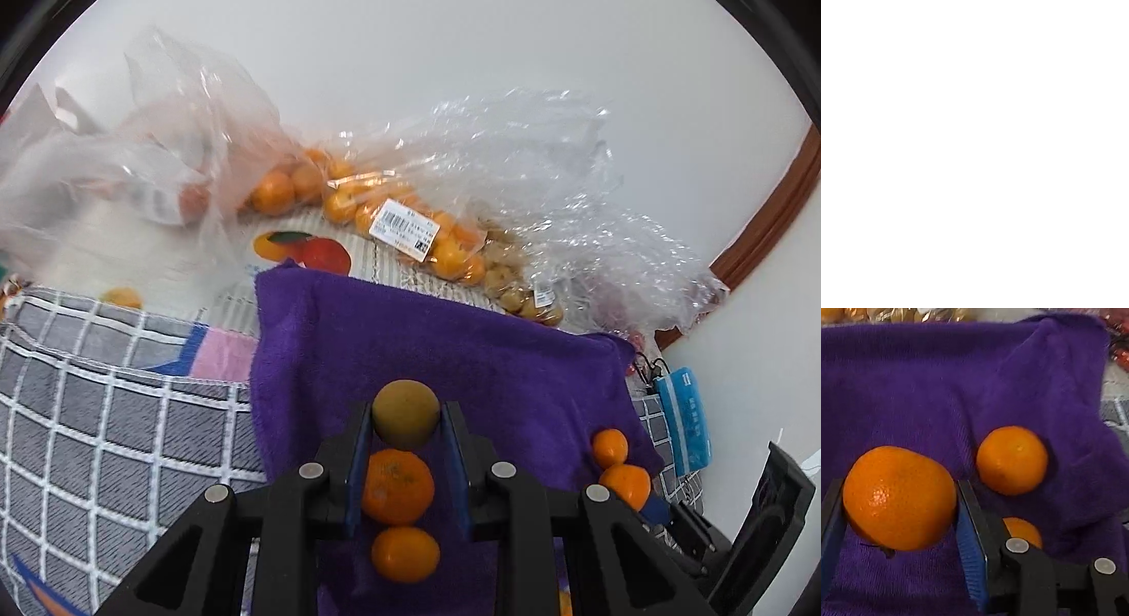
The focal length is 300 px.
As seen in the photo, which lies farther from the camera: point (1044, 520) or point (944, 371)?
point (944, 371)
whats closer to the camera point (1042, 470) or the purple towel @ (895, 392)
point (1042, 470)
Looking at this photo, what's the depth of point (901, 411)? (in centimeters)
20.6
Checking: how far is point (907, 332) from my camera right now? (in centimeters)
21.4
